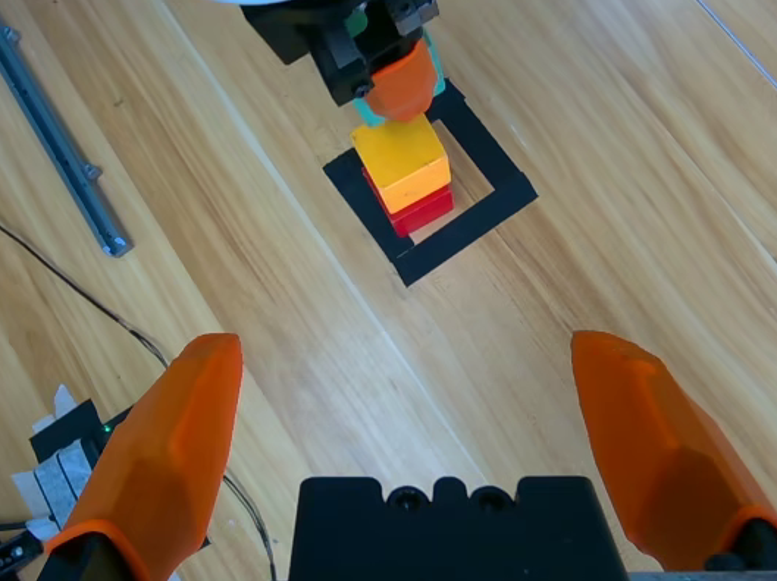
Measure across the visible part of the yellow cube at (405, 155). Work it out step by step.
Actual size ≈ 4.0 cm
Opposite edges: (369, 174), (438, 139)
Size in the image = √((438 − 369)² + (174 − 139)²) = 77 px
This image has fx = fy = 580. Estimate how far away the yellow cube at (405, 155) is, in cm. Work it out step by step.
Distance from the camera = focal length × actual size ÷ size in the image = 580 × 4.0 ÷ 77 = 30.1 cm
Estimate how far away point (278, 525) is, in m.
0.37
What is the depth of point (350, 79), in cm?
18.3
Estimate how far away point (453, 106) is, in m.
0.38
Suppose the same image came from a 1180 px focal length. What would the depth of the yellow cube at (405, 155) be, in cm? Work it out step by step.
Distance from the camera = focal length × actual size ÷ size in the image = 1180 × 4.0 ÷ 77 = 61.3 cm
